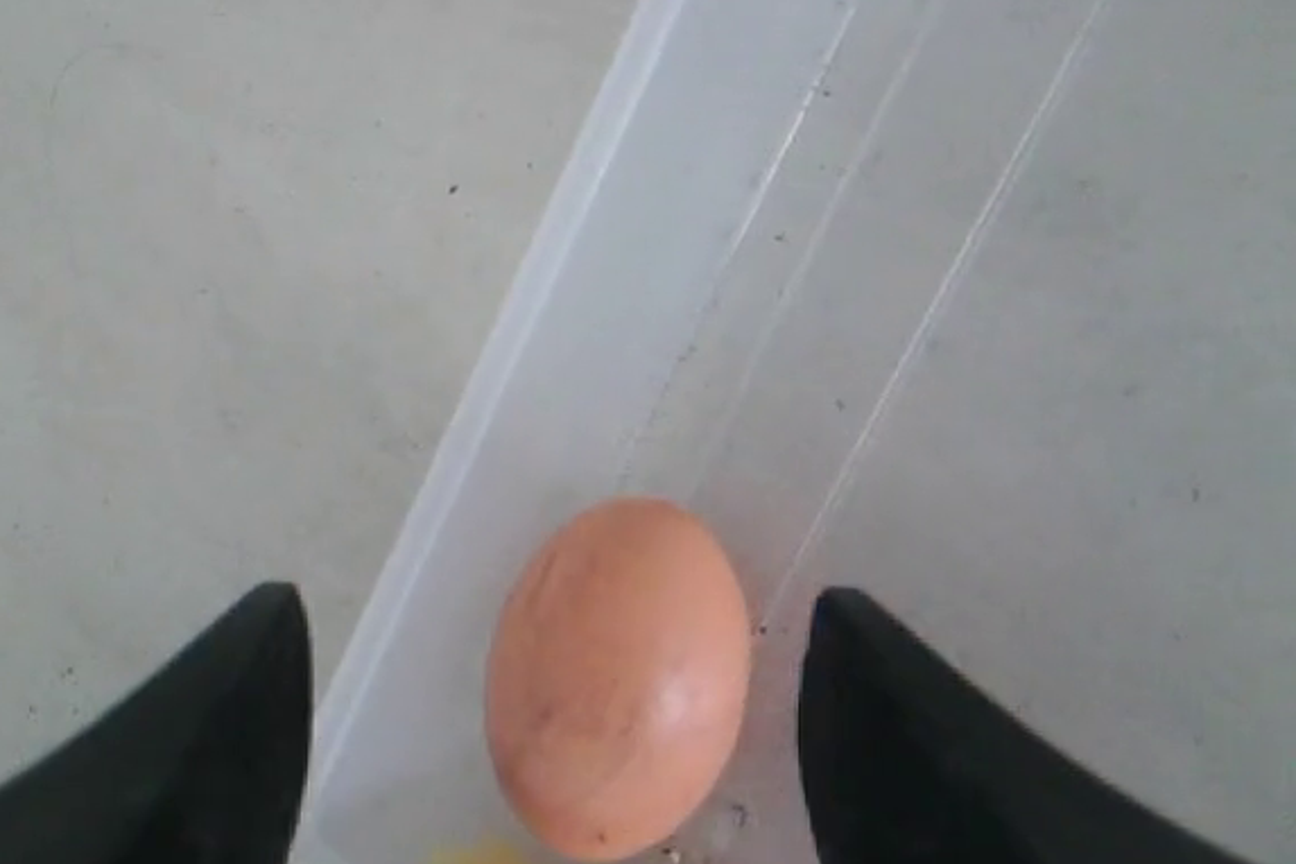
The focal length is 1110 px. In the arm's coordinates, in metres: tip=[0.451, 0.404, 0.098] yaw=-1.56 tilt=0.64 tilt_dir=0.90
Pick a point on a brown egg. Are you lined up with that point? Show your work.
Brown egg: at (620, 657)
Going straight down, the gripper lands at: (751, 588)
Error right in the image ≈ -0.017 m
Error up in the image ≈ -0.011 m
Image right, in the arm's axes = (cos(yaw), sin(yaw)) = (cos(-1.56), sin(-1.56)) = (0.011, -1.000)
Image up, in the arm's axes = (-sin(yaw), cos(yaw)) = (1.000, 0.011)
Move = error right × image right + error up × image up = -0.017 × (0.011, -1.000) + (-0.011) × (1.000, 0.011) = (-0.011, 0.017) m
New position = tip + move = (0.451, 0.404) + (-0.011, 0.017) = (0.440, 0.421) m
Length of the move = √((-0.011)² + 0.017²) = 0.02025 m
Lined up (within 0.02 m)? 0.02025 ≥ 0.02, so no
